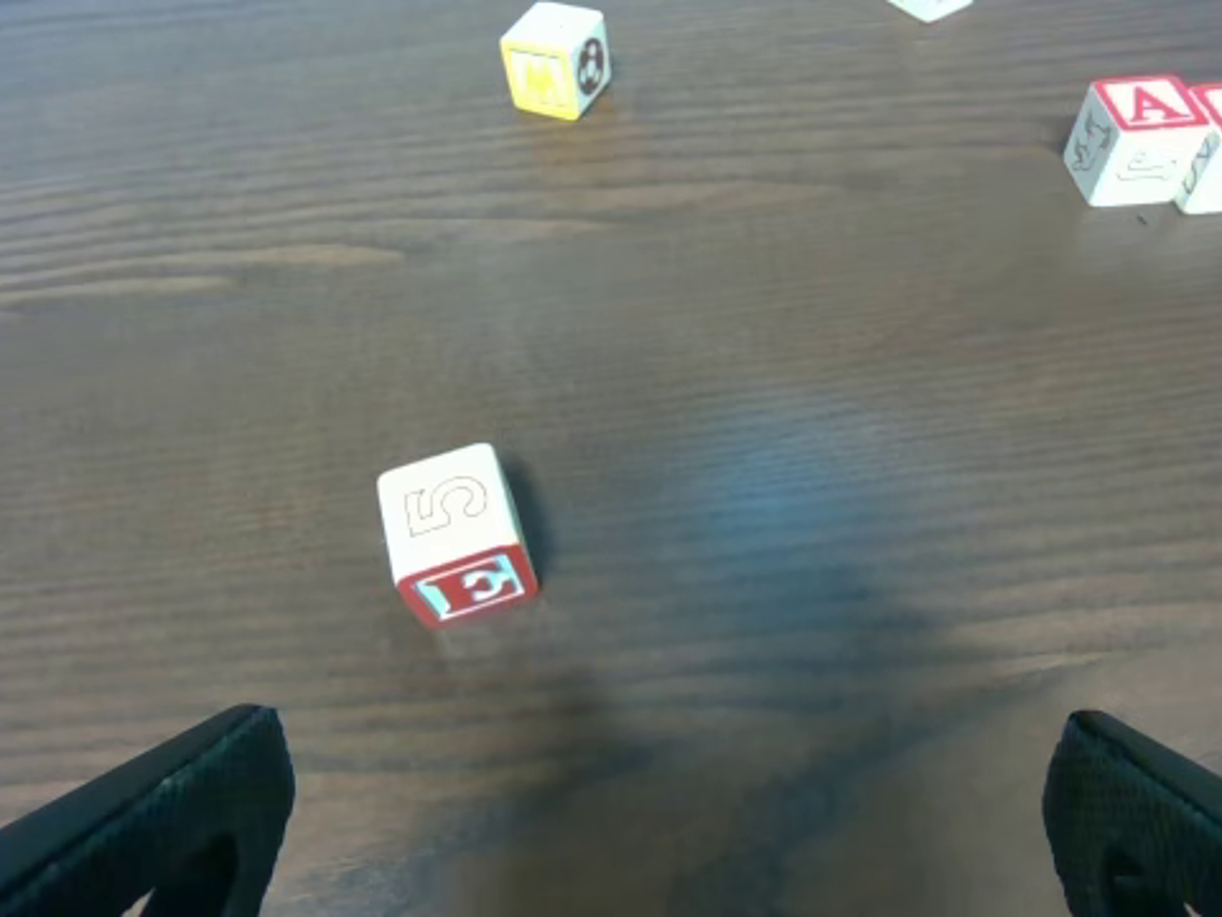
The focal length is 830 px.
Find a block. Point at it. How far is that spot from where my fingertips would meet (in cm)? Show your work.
Where the fingertips would meet: pixel (651, 752), depth: about 9.5 cm
Block: pixel (1134, 128), depth: about 26.4 cm
Forward = object depth - fingertip depth = 26.4 - 9.5 = 16.9 cm
Right of the fingertips: about 15.4 cm
Down from the fingertips: about -14.0 cm
Straight-line distance = sqrt(forward^2 + right^2 + down^2) = sqrt(16.9^2 + 15.4^2 + (-14.0)^2) = 26.8 cm
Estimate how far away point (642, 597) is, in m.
0.213
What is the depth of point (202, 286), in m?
0.286
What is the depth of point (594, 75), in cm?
32.9
